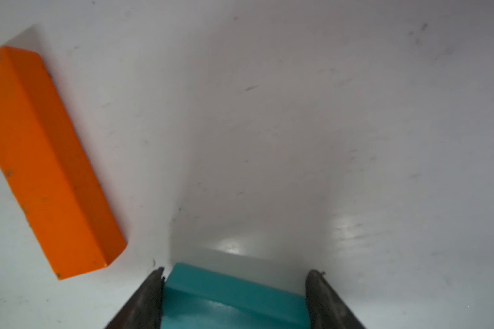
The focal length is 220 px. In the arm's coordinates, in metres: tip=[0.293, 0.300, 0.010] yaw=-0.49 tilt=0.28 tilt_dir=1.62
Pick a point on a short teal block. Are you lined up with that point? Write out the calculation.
Short teal block: pixel (231, 312)
Where the gripper would land: (229, 283)
Offset right in the image ≈ 0.004 m
Offset up in the image ≈ 0.000 m
Image right, in the arm's axes = (cos(yaw), sin(yaw)) = (cos(-0.49), sin(-0.49)) = (0.882, -0.471)
Image up, in the arm's axes = (-sin(yaw), cos(yaw)) = (0.471, 0.882)
Move = offset right · image right + offset up · image up = 0.004 · (0.882, -0.471) + 0.000 · (0.471, 0.882) = (0.004, -0.002) m
Goal = tip + move = (0.293, 0.300) + (0.004, -0.002) = (0.297, 0.298) m
Length of the move = √(0.004² + (-0.002)²) = 0.004 m
Lined up (within 0.02 m)? 0.004 < 0.02, so yes
